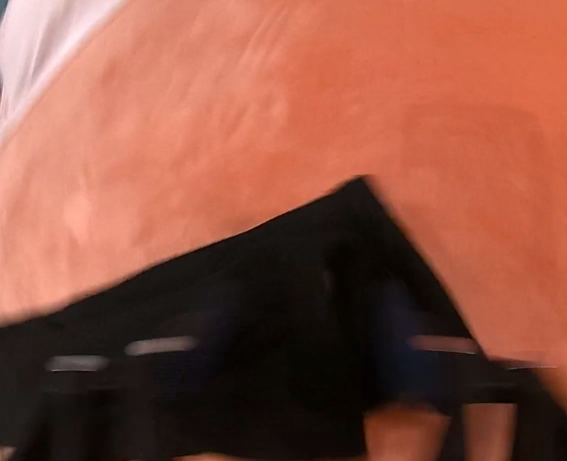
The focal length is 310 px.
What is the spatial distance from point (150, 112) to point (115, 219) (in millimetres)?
124

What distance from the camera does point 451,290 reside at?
0.132m

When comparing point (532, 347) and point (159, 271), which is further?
point (159, 271)

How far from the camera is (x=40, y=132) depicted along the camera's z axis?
52.5cm

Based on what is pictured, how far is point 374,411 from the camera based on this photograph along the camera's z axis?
0.400ft

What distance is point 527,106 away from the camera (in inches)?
5.35

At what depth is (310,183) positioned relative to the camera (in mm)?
186

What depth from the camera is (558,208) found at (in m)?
0.114

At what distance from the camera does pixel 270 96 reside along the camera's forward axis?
0.227 meters

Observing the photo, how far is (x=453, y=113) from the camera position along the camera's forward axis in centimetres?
15.8

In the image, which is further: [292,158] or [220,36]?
[220,36]

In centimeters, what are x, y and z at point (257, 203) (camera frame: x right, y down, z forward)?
(-1.7, -1.7, 19.8)

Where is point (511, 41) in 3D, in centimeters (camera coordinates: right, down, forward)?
(17.1, -13.8, 15.0)

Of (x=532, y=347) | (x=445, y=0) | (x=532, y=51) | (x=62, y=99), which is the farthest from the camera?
(x=62, y=99)

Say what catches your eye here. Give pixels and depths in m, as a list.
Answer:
- blanket (454, 79): 0.164 m

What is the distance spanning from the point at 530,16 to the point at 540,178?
16.7 centimetres

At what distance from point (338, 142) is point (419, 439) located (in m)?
0.177

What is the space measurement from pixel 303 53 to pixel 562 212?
227mm
